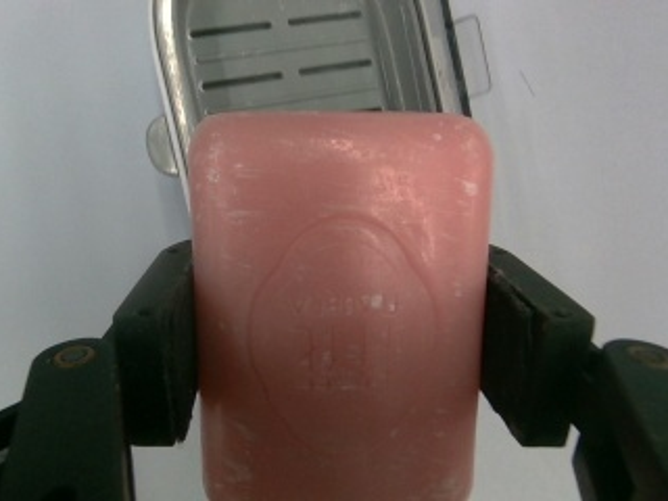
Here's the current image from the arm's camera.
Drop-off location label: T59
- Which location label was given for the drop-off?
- T59
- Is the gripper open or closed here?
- It is closed on the pink bar, with a finger against each side.
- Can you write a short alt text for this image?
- Dark gripper fingers holding a worn pink soap bar near a slotted metal dish.
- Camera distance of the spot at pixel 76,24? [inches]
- Estimated at 6.9 inches.
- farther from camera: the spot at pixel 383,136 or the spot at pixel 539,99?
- Looks like the spot at pixel 539,99.
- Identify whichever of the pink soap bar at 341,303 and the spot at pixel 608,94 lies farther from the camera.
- The spot at pixel 608,94, by depth.
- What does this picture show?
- A robot gripper holds a pink bar of soap above a pale surface, with a slotted metal tray partly visible behind it.
